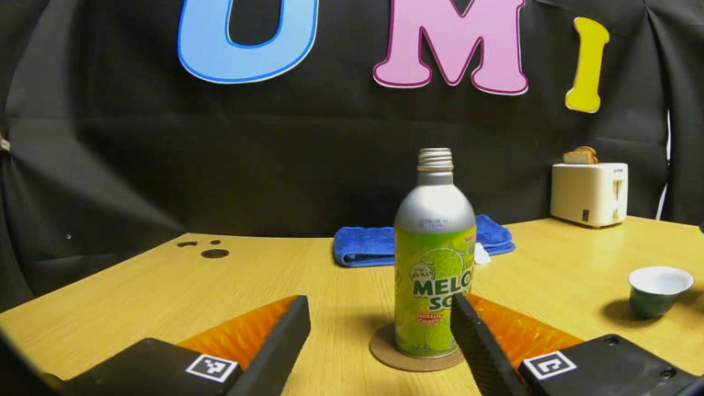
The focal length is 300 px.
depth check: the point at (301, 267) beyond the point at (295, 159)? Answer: Nope
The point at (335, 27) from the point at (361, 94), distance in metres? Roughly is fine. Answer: 0.16
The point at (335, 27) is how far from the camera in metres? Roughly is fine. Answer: 0.46
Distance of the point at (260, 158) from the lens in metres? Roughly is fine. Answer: 0.55
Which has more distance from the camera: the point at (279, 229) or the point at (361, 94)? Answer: point at (279, 229)
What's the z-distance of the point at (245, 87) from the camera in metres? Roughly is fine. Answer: 0.49
